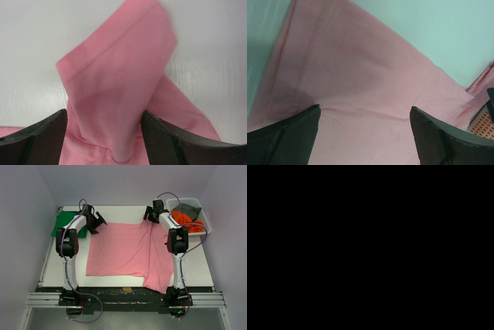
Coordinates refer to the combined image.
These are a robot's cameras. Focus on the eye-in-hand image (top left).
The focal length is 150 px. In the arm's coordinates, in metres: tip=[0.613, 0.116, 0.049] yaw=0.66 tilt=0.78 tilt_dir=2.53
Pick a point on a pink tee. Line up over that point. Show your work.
Pink tee: pixel (115, 88)
Spot straight below the gripper: (106, 110)
Offset right in the picture ≈ 0.008 m
Offset up in the picture ≈ 0.024 m
Picture right, in the arm's axes = (cos(yaw), sin(yaw)) = (cos(0.66), sin(0.66)) = (0.790, 0.613)
Picture up, in the arm's axes = (-sin(yaw), cos(yaw)) = (-0.613, 0.790)
Move = offset right · picture right + offset up · picture up = 0.008 · (0.790, 0.613) + 0.024 · (-0.613, 0.790) = (-0.008, 0.024) m
New position = tip + move = (0.613, 0.116) + (-0.008, 0.024) = (0.605, 0.140) m
Length of the move = √((-0.008)² + 0.024²) = 0.025 m
Lined up before moving (within 0.02 m)? 0.025 ≥ 0.02, so no
